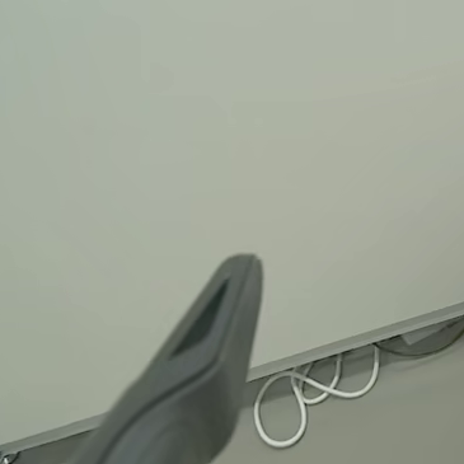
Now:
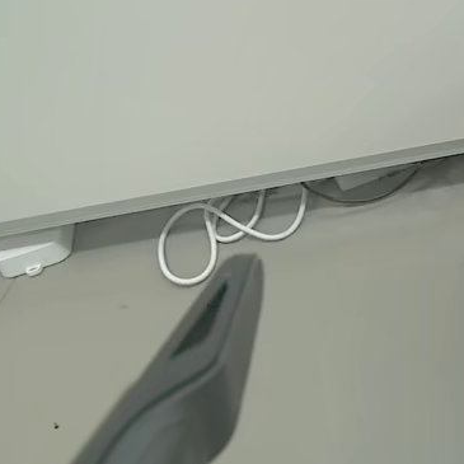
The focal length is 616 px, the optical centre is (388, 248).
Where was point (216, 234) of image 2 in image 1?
[303, 397]
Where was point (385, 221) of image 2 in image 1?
[450, 368]
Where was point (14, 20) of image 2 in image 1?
[136, 243]
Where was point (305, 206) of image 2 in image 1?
[378, 363]
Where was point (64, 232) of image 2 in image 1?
hidden
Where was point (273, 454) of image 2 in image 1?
out of view
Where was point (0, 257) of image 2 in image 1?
hidden
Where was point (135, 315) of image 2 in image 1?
out of view
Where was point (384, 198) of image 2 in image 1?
[446, 347]
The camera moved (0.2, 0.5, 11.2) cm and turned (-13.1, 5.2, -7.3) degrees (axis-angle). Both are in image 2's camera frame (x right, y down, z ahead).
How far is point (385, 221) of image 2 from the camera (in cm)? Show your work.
Same point in image 1: (450, 368)
Lens distortion: small
Without the rotation = (450, 368) rotated by (13.1, -5.2, 7.3) degrees = (387, 229)
Disparity in y = 229 − 221 = 8 px, too small to triangulate
Depth ≈ 76.5 cm
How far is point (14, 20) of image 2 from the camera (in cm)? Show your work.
Same point in image 1: (136, 243)
Lens distortion: too large to triangulate
Depth ≈ 60.9 cm
